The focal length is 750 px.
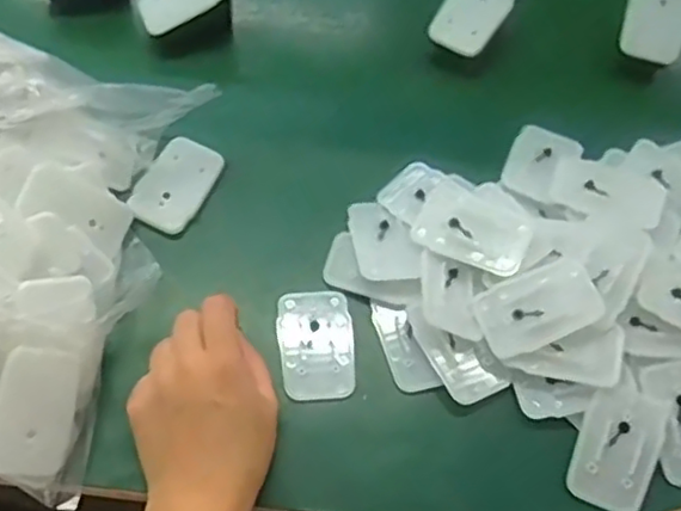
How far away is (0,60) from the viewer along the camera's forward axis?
0.456 m

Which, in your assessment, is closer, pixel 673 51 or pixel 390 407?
pixel 390 407

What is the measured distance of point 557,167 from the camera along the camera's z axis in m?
0.523

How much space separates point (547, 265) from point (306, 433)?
17.7 cm

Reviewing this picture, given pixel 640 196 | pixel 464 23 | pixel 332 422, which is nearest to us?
pixel 332 422

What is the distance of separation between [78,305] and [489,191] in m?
0.270

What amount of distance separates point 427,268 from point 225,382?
5.84 inches

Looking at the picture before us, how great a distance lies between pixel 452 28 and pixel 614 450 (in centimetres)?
31.6

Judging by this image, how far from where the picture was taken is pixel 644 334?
461mm

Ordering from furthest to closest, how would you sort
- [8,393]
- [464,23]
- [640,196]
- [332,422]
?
[464,23] → [640,196] → [332,422] → [8,393]

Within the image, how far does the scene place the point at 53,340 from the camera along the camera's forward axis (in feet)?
1.304

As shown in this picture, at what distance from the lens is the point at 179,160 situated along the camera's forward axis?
0.504 m

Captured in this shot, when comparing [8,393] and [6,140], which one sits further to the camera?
[6,140]

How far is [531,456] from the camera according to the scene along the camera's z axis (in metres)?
0.440

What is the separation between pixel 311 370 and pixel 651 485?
0.204 m

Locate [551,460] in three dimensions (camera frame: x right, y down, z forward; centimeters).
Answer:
(12.1, 11.9, 44.0)

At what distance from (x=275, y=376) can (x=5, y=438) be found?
156mm

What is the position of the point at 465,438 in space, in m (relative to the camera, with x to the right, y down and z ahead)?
(0.072, 0.108, 0.443)

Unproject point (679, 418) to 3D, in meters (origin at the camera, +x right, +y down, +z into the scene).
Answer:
(0.196, 0.095, 0.448)

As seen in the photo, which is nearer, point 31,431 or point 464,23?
point 31,431

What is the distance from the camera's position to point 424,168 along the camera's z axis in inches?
20.12

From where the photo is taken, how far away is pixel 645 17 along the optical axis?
0.578 m

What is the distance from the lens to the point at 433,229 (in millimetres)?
483
